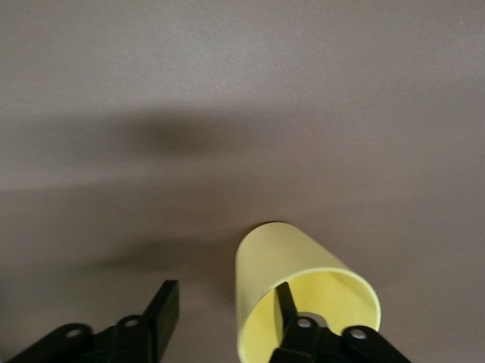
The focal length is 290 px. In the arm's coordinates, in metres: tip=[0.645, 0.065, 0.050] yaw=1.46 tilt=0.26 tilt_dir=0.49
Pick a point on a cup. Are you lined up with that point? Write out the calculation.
Cup: pixel (291, 261)
Where the gripper would land: (219, 245)
Error right in the picture ~ 0.035 m
Error up in the picture ~ 0.023 m (as if seen from straight overhead; perspective puts the point's pixel below the landing spot)
Picture right, in the arm's axes = (cos(yaw), sin(yaw)) = (cos(1.46), sin(1.46)) = (0.111, 0.994)
Picture up, in the arm's axes = (-sin(yaw), cos(yaw)) = (-0.994, 0.111)
Move = error right * picture right + error up * picture up = 0.035 * (0.111, 0.994) + 0.023 * (-0.994, 0.111) = (-0.019, 0.037) m
Goal = tip + move = (0.645, 0.065) + (-0.019, 0.037) = (0.626, 0.102) m
Length of the move = sqrt((-0.019)**2 + 0.037**2) = 0.042 m
Lined up (within 0.02 m)? 0.042 >= 0.02, so no
